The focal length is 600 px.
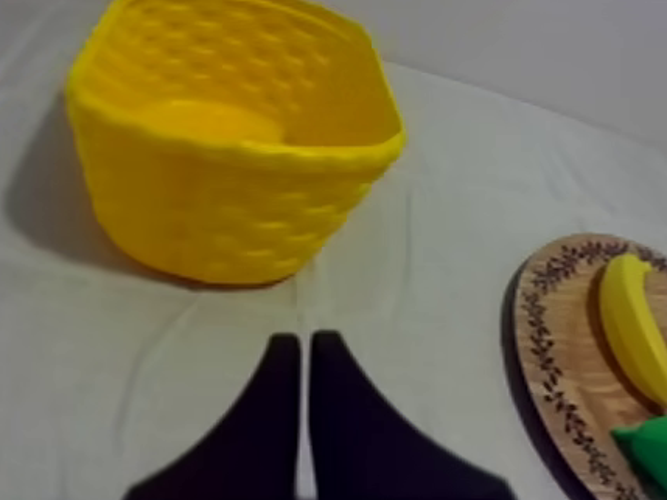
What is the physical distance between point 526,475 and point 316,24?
36.8 centimetres

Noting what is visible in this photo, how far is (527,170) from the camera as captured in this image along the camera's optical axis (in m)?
0.623

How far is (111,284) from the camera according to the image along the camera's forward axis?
0.348 m

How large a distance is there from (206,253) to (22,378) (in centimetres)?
12.7

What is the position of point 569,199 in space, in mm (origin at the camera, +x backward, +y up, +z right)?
(-603, 53, 251)

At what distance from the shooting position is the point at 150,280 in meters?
0.362

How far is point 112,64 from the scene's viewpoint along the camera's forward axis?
401 millimetres

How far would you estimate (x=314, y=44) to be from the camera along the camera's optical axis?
1.554 ft

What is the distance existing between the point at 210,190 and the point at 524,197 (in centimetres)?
37.0

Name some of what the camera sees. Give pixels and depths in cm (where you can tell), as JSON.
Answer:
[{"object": "banana", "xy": [638, 329], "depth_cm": 40.7}, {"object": "basket", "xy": [232, 128]}]

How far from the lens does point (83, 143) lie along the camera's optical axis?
0.307 metres

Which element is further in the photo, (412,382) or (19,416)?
(412,382)

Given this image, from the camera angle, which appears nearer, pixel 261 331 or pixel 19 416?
pixel 19 416

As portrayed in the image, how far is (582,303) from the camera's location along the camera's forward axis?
45.4cm

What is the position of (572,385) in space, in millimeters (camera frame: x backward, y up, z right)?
(-387, -94, 167)

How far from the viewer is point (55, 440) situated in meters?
0.264

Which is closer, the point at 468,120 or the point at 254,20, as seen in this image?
the point at 254,20

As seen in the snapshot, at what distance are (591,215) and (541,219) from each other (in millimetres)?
82
